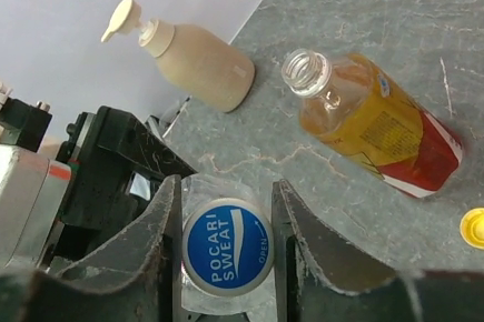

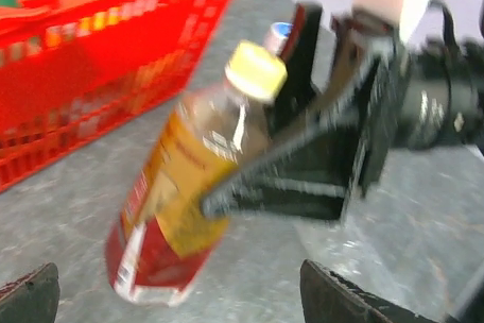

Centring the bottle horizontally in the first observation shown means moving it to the left.
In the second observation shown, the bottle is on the left.
